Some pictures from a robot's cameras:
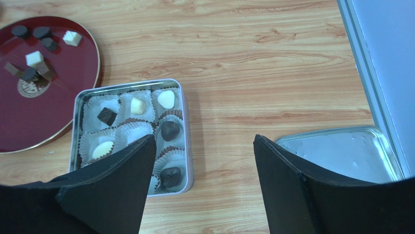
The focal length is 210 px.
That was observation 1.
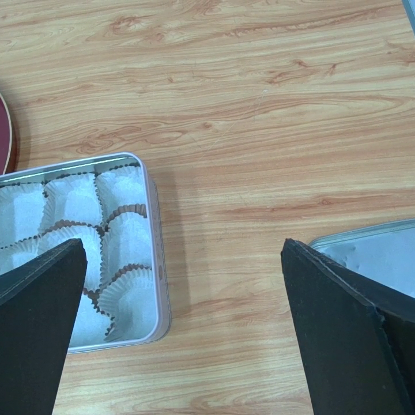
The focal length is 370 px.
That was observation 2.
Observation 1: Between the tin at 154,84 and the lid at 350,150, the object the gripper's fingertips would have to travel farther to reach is the lid.
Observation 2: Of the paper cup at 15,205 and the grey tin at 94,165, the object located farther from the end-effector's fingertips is the paper cup.
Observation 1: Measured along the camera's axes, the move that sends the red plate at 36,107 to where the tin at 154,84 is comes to 24.6 cm right, 3.8 cm up and 4.5 cm back.
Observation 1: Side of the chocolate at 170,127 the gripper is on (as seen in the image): right
